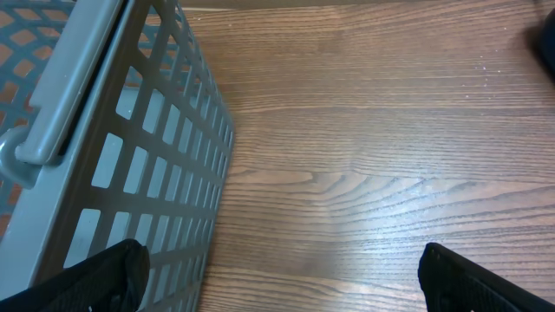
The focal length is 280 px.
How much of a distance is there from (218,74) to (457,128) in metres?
0.33

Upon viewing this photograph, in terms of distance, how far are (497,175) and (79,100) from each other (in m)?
0.39

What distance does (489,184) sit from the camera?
0.32 m

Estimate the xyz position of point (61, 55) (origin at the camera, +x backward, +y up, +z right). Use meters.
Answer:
(-0.098, 0.036, -0.076)

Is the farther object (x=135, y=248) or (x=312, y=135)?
(x=312, y=135)

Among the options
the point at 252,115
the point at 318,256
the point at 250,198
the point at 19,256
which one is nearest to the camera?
the point at 19,256

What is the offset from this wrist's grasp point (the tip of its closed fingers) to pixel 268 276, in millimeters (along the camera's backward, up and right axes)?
(-235, -107, -10)

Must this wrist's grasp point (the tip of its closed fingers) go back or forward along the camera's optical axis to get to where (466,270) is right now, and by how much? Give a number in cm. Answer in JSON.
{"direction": "back", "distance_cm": 2.2}

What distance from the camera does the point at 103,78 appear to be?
0.347 ft

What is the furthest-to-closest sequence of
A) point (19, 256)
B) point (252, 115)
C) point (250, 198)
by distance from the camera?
1. point (252, 115)
2. point (250, 198)
3. point (19, 256)

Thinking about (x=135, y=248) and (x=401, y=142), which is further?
(x=401, y=142)

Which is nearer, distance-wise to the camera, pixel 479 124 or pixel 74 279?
pixel 74 279

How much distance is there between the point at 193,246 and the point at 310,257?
13.7 centimetres

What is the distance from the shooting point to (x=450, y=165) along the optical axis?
0.33 metres

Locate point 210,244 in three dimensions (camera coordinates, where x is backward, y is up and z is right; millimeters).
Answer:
(-347, -109, -84)

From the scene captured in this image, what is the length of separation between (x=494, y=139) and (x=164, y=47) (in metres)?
0.36

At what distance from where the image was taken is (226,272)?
1.112 feet

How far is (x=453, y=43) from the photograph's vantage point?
1.207 feet

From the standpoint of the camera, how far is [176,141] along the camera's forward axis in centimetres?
19.6

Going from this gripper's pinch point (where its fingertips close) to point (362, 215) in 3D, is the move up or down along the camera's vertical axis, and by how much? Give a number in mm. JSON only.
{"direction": "down", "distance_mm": 35}

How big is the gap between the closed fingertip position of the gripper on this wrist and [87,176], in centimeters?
7.9

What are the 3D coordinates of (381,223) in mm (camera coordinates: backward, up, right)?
(-326, -77, 119)

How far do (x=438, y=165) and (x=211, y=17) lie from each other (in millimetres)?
391

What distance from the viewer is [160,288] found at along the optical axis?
0.21 m

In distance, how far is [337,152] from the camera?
35.5 centimetres

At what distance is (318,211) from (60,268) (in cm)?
27.4

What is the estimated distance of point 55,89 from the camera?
0.09m
